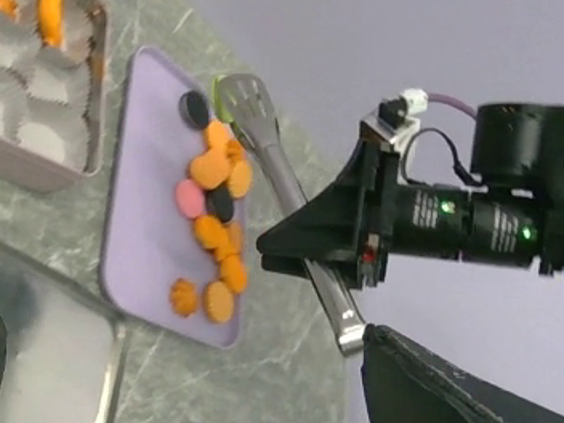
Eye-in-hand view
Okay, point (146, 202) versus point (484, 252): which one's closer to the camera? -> point (484, 252)
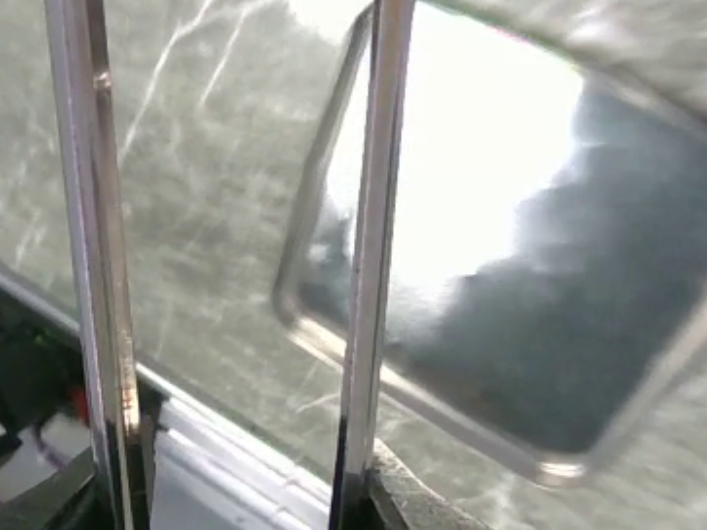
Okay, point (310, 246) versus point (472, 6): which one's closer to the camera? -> point (472, 6)
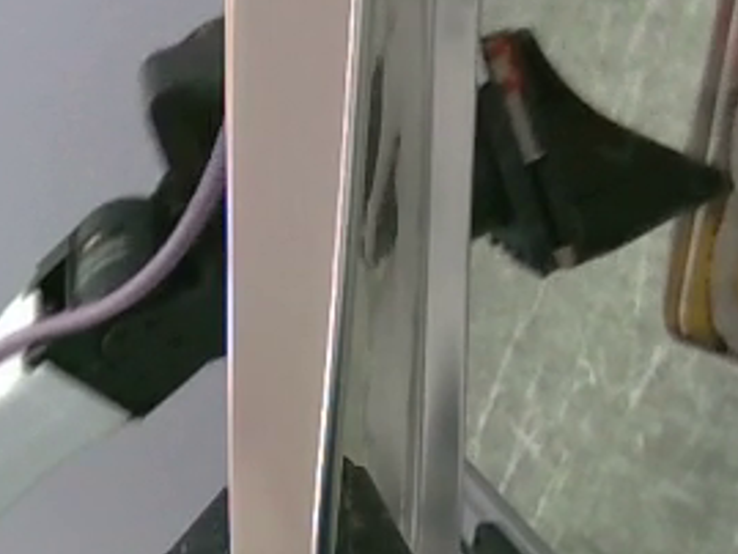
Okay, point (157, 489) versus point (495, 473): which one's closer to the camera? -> point (495, 473)
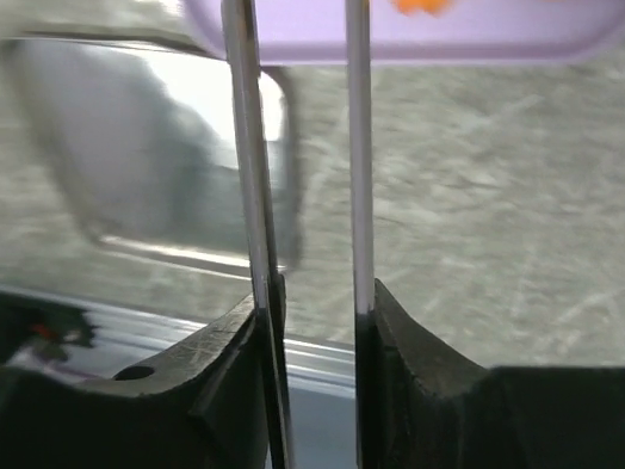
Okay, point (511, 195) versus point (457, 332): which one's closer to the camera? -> point (511, 195)
